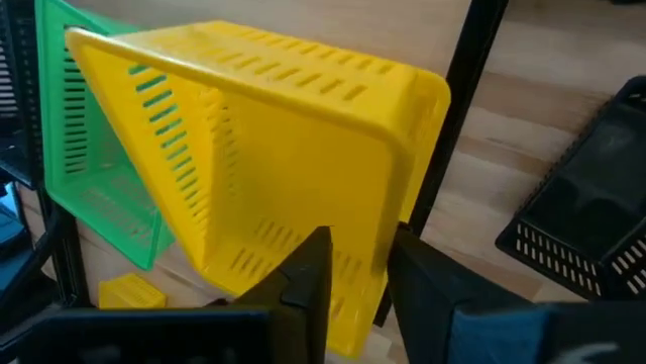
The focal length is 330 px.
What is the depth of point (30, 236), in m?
0.744
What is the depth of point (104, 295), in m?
0.591
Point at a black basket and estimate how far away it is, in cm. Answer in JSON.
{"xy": [572, 234], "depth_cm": 29.5}
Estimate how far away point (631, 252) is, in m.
0.275
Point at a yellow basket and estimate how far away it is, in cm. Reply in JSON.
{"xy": [126, 292], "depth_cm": 58.5}
